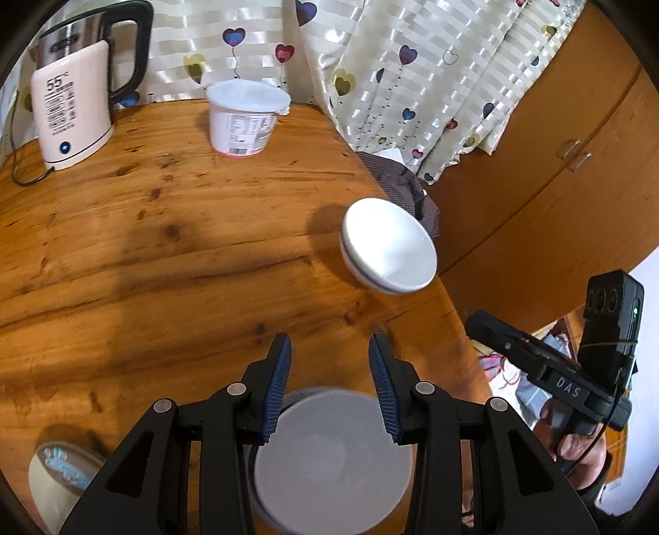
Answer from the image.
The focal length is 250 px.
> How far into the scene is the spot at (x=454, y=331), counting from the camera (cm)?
The camera is 31.0 centimeters from the spot at (x=454, y=331).
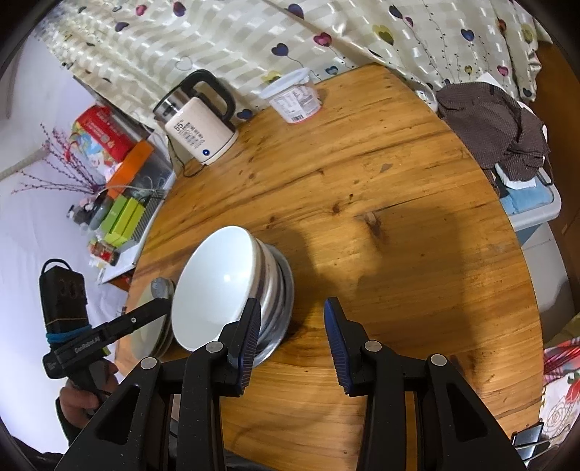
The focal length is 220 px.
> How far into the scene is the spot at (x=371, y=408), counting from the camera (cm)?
The camera is 5.1 centimeters from the spot at (x=371, y=408).
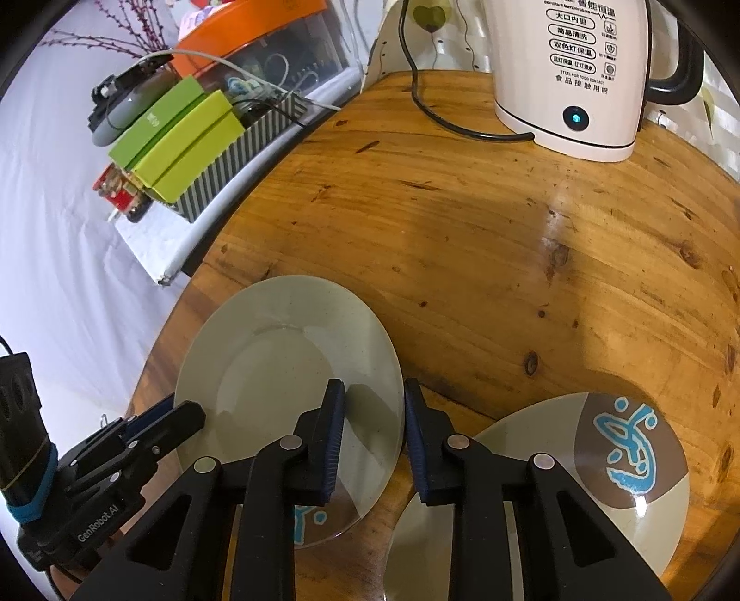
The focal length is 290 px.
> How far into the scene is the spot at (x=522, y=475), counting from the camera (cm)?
The camera is 6.3 centimeters from the spot at (x=522, y=475).
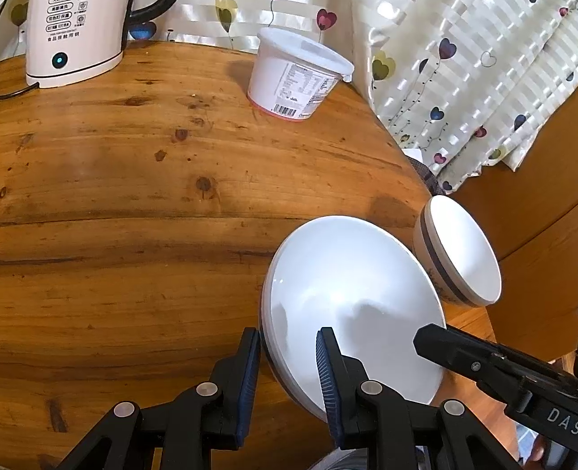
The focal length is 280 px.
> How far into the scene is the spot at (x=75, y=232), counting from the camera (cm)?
The camera is 14.0 centimeters from the spot at (x=75, y=232).
